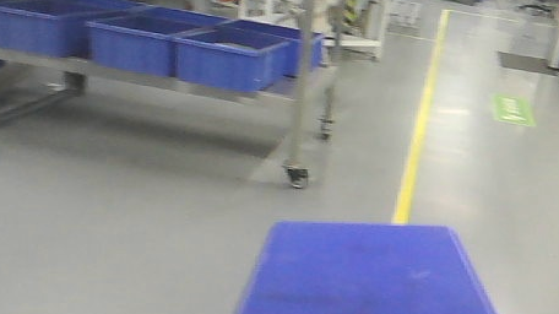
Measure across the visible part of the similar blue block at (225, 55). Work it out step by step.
Real size ≈ 47.1 cm
Edge pixels: (177, 47), (284, 65)
Apparent size = √((284 - 177)² + (65 - 47)²) = 109 px
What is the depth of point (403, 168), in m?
2.848
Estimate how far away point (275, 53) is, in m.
2.543
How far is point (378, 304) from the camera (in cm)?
9.6
